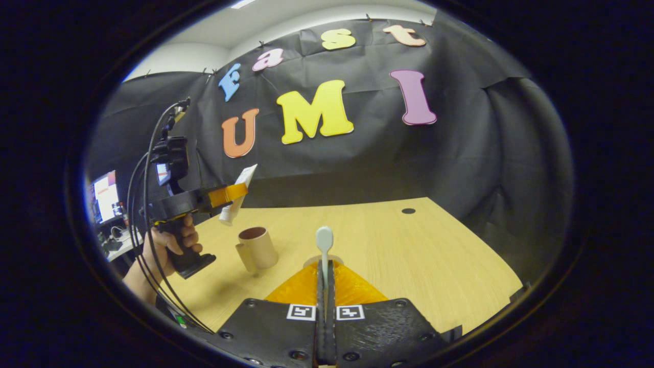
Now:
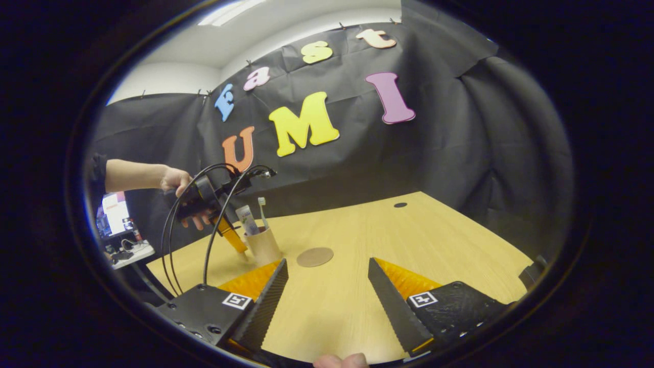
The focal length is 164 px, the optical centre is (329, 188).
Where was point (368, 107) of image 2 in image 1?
[389, 103]
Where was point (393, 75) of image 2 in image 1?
[420, 75]
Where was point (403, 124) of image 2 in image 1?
[423, 127]
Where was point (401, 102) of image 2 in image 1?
[424, 104]
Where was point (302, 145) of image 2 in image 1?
[311, 134]
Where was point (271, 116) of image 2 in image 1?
[279, 100]
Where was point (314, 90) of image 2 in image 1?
[331, 78]
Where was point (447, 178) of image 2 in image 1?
[456, 188]
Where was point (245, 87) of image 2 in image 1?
[254, 67]
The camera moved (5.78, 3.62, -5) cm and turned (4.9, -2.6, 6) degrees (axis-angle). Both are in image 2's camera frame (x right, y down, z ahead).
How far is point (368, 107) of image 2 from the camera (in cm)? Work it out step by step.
In image 1: (389, 103)
Lens distortion: too large to triangulate
Depth ≈ 63.1 cm
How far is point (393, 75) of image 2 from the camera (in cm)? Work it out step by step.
In image 1: (420, 75)
Lens distortion: too large to triangulate
Depth ≈ 55.2 cm
